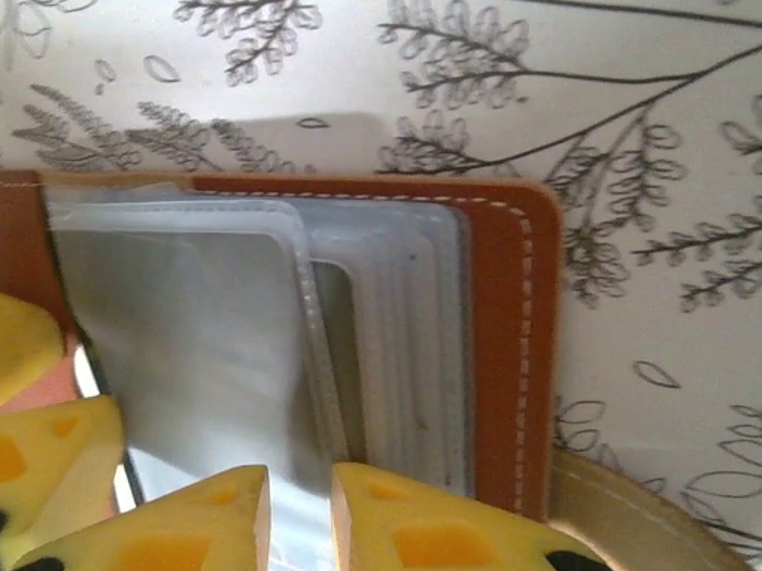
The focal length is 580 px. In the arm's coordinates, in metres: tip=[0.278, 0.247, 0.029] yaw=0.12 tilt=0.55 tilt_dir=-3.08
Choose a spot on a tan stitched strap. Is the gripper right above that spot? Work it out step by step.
Tan stitched strap: pixel (667, 555)
Spot straight below the gripper: (329, 455)
Gap right in the picture ~ 0.051 m
Gap up in the picture ~ -0.001 m
Picture right, in the arm's axes = (cos(yaw), sin(yaw)) = (cos(0.12), sin(0.12)) = (0.993, 0.120)
Picture up, in the arm's axes = (-sin(yaw), cos(yaw)) = (-0.120, 0.993)
Move = gap right * picture right + gap up * picture up = 0.051 * (0.993, 0.120) + (-0.001) * (-0.120, 0.993) = (0.051, 0.005) m
Target = tip + move = (0.278, 0.247) + (0.051, 0.005) = (0.329, 0.252) m
Distance to move = sqrt(0.051**2 + 0.005**2) = 0.051 m
Lined up (within 0.02 m)? 0.051 >= 0.02, so no
